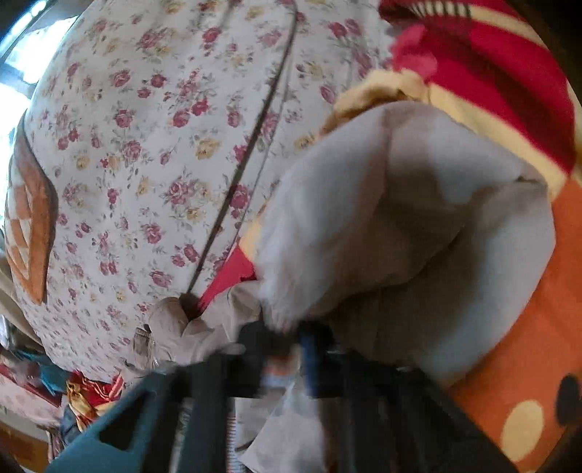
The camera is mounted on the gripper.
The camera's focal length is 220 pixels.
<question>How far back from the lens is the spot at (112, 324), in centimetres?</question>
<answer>Looking through the camera, the spot at (112, 324) is about 30.5 centimetres away.</answer>
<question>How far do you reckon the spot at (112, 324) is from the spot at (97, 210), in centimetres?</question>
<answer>The direct distance between the spot at (112, 324) and the spot at (97, 210) works out to 20.6 centimetres.</answer>
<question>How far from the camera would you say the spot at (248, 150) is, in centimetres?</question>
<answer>The depth of the spot at (248, 150) is 19.6 centimetres.</answer>
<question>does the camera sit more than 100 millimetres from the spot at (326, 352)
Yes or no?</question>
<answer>no</answer>
